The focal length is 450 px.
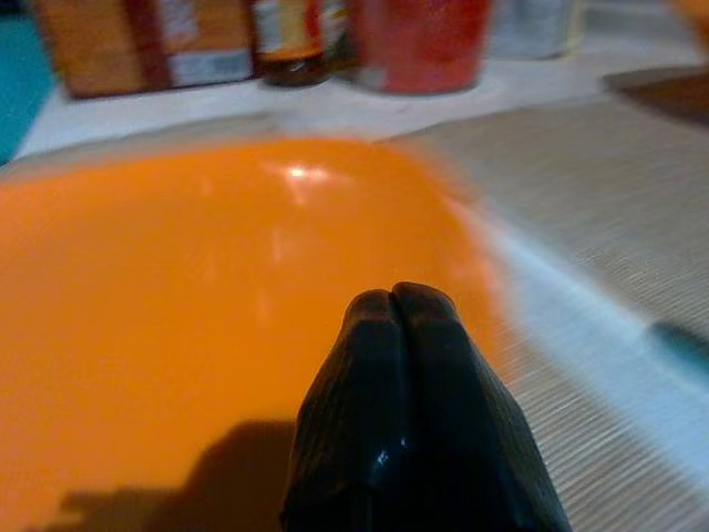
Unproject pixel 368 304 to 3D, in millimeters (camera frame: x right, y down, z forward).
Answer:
(2, 8, 88)

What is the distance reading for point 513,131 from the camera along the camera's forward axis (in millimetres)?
277

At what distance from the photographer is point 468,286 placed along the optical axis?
15.0 cm

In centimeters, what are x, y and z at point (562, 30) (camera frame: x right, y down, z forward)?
(19.0, -21.7, 41.3)

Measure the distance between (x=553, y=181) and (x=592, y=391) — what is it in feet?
0.421

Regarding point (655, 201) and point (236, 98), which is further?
point (236, 98)

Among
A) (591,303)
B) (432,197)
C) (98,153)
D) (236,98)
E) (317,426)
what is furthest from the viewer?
(236,98)

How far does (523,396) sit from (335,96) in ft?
0.988

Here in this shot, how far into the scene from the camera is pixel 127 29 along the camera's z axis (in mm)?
360

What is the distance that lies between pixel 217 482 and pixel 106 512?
0.080 feet

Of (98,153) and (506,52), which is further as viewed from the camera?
(506,52)

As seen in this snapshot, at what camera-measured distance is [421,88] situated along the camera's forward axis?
34.4 cm

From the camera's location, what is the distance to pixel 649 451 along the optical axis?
0.108 m

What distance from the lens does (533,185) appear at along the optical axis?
0.716 feet

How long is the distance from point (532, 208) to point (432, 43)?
18.6cm

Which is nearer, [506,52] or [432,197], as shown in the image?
[432,197]

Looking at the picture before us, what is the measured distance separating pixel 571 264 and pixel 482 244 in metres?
0.033

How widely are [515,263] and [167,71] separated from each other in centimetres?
35.3

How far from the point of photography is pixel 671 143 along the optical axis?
25.0 centimetres

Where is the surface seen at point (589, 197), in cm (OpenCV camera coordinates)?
(10.7, -3.1, 20.6)

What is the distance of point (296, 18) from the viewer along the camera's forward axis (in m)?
0.358

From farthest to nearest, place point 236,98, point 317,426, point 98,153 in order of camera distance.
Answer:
point 236,98 → point 98,153 → point 317,426

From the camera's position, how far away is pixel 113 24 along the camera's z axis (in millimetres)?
355
